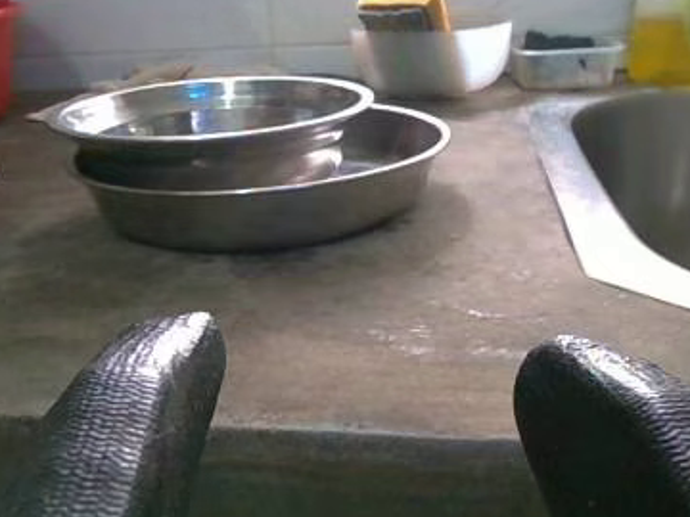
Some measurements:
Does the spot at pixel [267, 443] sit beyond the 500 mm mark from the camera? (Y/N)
N
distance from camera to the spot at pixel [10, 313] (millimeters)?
Depth: 287 mm.
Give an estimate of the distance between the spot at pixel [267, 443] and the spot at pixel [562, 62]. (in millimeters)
They're about 500 mm apart.
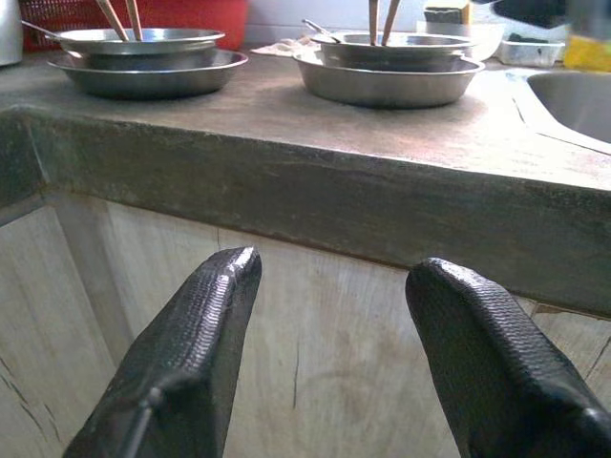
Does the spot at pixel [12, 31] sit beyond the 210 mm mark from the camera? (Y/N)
Y
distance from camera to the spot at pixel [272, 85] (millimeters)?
Depth: 416 mm.
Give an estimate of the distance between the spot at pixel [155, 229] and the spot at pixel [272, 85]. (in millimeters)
They're about 195 mm apart.
